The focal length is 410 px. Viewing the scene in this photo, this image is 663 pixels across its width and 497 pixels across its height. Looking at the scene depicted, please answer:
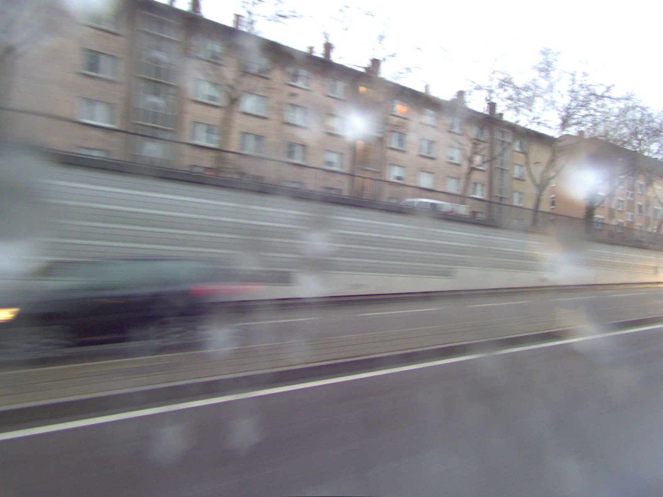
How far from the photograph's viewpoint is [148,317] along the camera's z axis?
6.22 metres

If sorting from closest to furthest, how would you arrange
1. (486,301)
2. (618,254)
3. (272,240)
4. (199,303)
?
1. (199,303)
2. (272,240)
3. (486,301)
4. (618,254)

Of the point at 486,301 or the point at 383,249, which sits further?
the point at 486,301

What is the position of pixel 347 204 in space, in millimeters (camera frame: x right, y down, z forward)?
(619, -1643, 15931)

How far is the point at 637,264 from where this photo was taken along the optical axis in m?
27.9

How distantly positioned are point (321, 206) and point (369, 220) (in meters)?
2.24

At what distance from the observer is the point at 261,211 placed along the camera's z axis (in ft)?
46.5

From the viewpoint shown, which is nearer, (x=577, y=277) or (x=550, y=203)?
(x=577, y=277)

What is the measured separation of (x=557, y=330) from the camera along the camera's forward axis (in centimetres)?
728

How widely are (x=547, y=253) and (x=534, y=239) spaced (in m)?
1.29

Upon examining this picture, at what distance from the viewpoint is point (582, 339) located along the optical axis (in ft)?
23.6

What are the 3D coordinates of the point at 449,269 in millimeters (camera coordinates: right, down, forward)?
(5365, 921, 18619)

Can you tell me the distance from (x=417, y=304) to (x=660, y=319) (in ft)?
30.6

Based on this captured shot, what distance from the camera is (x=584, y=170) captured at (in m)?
50.3

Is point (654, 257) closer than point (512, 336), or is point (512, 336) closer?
point (512, 336)

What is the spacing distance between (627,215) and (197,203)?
61.4m

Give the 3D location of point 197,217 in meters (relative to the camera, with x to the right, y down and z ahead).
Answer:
(-4.29, -0.96, 13.06)

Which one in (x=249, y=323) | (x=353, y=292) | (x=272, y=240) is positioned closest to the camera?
(x=249, y=323)

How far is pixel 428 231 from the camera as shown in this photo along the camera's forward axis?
59.4ft

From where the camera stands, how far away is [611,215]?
2073 inches

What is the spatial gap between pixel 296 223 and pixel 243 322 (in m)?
8.13

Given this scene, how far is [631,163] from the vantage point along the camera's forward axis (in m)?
34.3

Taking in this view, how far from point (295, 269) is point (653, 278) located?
28.3m
